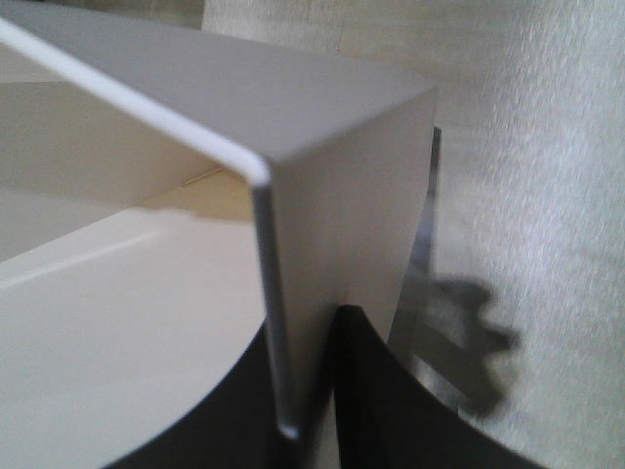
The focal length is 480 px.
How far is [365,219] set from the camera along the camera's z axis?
120 mm

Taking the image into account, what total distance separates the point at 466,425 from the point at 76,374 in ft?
0.830

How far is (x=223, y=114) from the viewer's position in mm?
79

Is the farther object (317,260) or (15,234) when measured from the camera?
(15,234)

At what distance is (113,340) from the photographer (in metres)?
0.288

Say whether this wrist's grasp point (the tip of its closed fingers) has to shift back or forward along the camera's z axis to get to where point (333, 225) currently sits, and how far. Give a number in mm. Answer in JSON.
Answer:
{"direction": "back", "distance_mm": 27}

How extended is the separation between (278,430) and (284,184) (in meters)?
0.040

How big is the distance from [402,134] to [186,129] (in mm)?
90

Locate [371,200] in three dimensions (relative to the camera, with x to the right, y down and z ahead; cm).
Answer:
(1.5, -0.4, 12.1)

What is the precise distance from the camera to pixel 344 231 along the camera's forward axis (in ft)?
0.336

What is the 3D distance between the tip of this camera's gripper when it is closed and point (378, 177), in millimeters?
44

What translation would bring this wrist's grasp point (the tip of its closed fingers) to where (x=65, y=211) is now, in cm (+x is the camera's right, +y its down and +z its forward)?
(-20.2, -3.5, 28.0)

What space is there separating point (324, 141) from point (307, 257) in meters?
0.020

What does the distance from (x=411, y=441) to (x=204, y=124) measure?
0.173 ft

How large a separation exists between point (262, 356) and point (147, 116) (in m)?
0.047

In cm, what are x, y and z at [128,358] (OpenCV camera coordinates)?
(-10.5, 8.0, 27.7)

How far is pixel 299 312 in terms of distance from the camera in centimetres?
8.6

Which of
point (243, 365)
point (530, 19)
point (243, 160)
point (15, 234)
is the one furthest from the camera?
point (530, 19)

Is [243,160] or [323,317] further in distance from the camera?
[323,317]

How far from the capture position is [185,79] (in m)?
0.093

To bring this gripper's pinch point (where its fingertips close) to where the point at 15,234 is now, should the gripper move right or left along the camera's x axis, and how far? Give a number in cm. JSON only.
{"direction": "left", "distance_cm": 22.1}

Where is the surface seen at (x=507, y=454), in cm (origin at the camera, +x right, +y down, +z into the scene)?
(2.4, 3.0, 6.1)

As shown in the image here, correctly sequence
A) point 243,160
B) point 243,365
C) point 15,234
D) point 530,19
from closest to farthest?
point 243,160 < point 243,365 < point 15,234 < point 530,19

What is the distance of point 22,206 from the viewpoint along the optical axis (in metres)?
0.357

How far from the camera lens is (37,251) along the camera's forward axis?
1.273ft

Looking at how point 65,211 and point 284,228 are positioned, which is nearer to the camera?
point 284,228

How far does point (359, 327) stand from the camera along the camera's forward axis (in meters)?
0.102
